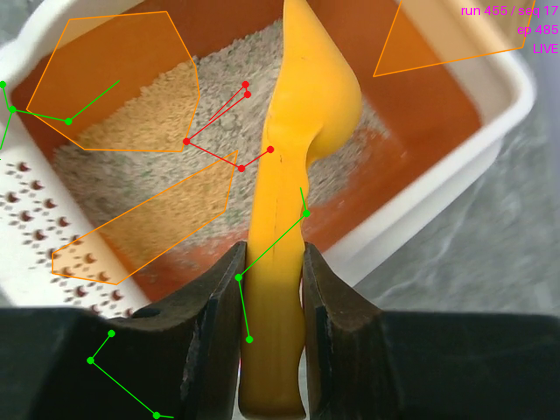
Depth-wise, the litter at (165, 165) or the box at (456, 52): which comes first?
box
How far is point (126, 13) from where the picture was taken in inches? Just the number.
9.8
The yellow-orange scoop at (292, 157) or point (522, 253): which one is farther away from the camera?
point (522, 253)
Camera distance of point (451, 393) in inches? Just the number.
1.2
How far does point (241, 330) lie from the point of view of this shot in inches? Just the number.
4.6
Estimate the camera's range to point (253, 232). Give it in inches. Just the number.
5.3
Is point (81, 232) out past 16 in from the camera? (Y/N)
N
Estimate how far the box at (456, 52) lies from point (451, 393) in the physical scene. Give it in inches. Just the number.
12.1
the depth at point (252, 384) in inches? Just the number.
4.3
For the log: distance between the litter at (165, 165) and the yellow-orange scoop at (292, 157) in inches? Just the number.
8.6
